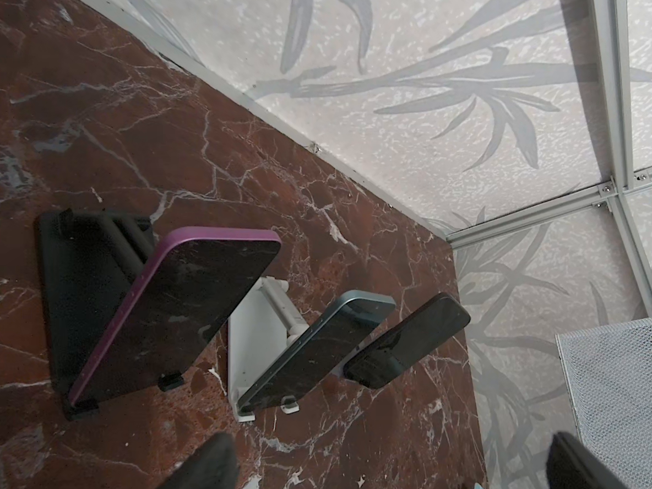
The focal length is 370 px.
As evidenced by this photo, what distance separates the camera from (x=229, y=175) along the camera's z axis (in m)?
0.42

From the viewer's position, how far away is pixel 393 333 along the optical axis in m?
0.40

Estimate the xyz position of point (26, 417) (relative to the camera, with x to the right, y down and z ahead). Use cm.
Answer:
(-17.2, 9.5, 25.6)

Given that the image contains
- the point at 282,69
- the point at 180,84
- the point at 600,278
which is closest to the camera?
the point at 180,84

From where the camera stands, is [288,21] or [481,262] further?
[481,262]

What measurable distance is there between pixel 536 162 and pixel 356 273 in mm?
406

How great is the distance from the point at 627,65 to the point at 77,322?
0.59 m

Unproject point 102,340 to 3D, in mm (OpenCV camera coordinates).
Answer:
(-115, 48, 223)

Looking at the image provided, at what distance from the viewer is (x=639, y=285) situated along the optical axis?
1.984ft

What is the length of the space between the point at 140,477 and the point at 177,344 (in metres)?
0.10

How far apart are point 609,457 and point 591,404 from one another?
3.17 inches

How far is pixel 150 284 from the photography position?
0.655 ft

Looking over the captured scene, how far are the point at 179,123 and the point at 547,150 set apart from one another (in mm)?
578

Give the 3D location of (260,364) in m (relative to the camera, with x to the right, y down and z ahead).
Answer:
(-0.058, 0.107, 0.373)

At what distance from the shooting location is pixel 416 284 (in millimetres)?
673

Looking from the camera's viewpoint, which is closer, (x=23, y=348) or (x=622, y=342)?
(x=23, y=348)

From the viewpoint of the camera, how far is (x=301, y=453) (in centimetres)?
39.0

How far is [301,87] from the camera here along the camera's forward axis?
48.8 centimetres

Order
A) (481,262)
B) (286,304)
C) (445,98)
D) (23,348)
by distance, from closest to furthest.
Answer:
(23,348) < (286,304) < (445,98) < (481,262)

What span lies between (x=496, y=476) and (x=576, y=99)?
698 mm

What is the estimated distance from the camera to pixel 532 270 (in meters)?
0.77

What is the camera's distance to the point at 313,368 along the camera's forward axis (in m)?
0.33

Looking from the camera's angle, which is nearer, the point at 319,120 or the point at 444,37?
the point at 444,37
